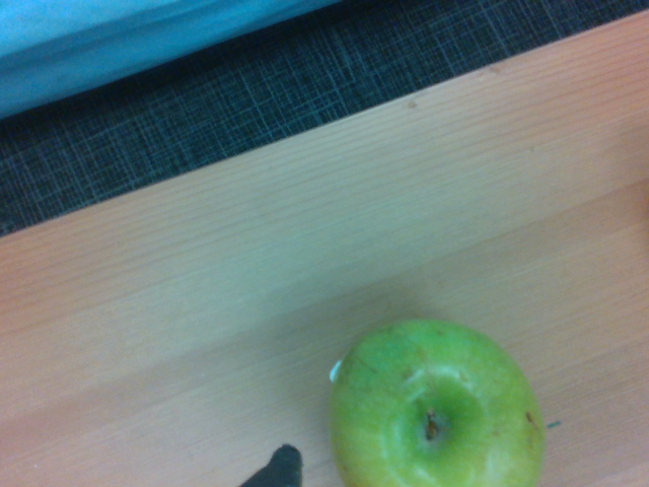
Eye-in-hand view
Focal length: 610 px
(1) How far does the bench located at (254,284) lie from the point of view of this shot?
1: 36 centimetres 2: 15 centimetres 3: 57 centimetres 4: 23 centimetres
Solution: 4: 23 centimetres
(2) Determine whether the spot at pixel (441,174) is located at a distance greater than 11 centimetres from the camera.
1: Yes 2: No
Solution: 1: Yes
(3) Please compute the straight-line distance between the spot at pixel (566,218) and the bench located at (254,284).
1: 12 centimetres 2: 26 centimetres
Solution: 1: 12 centimetres
